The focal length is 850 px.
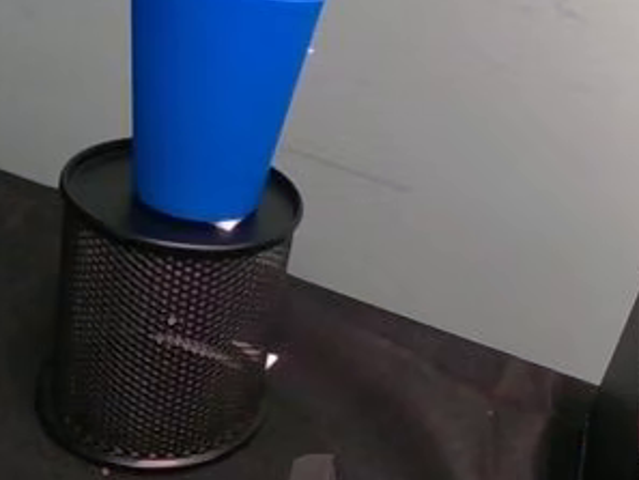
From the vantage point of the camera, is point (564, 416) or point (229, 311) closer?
point (229, 311)

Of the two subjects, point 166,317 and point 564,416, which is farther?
point 564,416

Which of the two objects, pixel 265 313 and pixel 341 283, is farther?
pixel 341 283

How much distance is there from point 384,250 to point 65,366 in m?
0.451

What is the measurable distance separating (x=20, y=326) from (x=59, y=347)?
7.2cm

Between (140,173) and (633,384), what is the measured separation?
0.623 ft

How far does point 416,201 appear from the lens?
2.346 feet

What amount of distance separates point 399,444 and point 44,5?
0.583m

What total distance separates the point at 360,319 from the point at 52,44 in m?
0.489

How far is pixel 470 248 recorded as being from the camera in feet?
2.340

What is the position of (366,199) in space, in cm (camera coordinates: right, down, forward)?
(4.2, -3.5, 73.2)

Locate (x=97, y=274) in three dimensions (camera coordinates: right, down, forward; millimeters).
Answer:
(-71, 11, 292)

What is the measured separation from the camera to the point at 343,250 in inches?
29.96

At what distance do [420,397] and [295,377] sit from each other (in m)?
0.058

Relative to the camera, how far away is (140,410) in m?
0.312

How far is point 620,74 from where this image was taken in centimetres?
60.8

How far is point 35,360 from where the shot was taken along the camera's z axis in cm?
36.8

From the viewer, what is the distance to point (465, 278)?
2.381 ft

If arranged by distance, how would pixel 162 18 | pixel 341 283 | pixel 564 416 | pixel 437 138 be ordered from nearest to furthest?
pixel 162 18, pixel 564 416, pixel 437 138, pixel 341 283

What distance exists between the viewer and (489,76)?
2.127 ft

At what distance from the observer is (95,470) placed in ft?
1.054

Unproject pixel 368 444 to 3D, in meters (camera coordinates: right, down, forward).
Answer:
(0.022, 0.085, 0.357)

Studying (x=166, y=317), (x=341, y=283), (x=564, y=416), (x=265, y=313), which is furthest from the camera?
(x=341, y=283)
